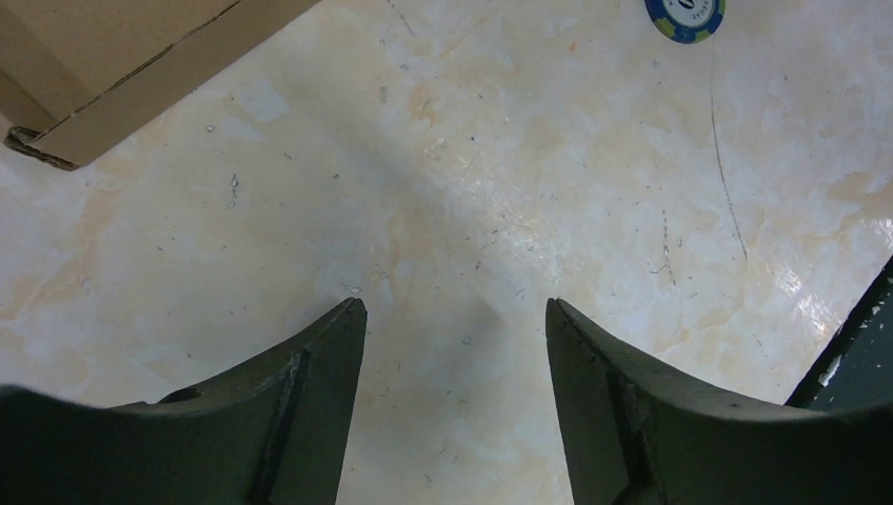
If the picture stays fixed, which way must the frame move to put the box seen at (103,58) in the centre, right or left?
left

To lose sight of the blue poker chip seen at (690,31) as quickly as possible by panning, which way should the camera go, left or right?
left

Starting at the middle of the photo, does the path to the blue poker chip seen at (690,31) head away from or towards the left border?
away from

